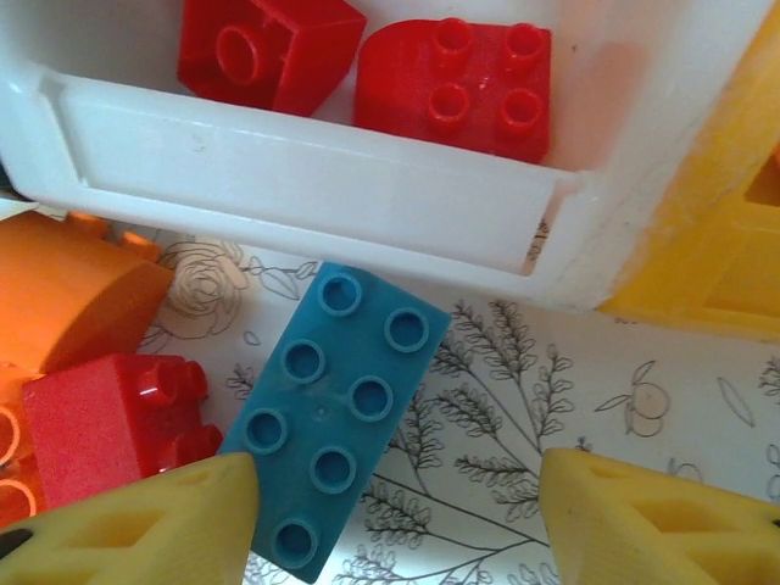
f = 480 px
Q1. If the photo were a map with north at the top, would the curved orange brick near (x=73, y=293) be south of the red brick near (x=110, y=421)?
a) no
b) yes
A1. a

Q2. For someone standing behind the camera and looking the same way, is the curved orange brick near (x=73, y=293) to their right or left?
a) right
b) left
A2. b

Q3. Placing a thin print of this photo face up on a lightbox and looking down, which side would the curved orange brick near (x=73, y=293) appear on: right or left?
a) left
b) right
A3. a

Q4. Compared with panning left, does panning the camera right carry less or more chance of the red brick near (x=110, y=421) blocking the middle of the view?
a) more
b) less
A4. b

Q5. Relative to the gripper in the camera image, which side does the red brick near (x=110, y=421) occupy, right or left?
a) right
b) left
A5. b

